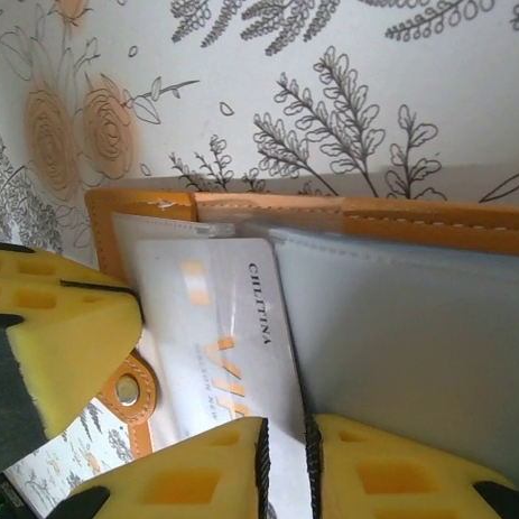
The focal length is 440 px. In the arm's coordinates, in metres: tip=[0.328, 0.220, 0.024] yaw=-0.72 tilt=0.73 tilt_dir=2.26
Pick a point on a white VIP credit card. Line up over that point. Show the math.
White VIP credit card: pixel (211, 297)
Spot straight below the gripper: (299, 427)
Error right in the picture ≈ -0.028 m
Error up in the picture ≈ 0.023 m
Picture right, in the arm's axes = (cos(yaw), sin(yaw)) = (cos(-0.72), sin(-0.72)) = (0.752, -0.659)
Picture up, in the arm's axes = (-sin(yaw), cos(yaw)) = (0.659, 0.752)
Move = error right × picture right + error up × picture up = -0.028 × (0.752, -0.659) + 0.023 × (0.659, 0.752) = (-0.006, 0.036) m
Target = tip + move = (0.328, 0.220) + (-0.006, 0.036) = (0.322, 0.256) m
Distance to move = √((-0.006)² + 0.036²) = 0.036 m
Lined up already (within 0.02 m)? 0.036 ≥ 0.02, so no
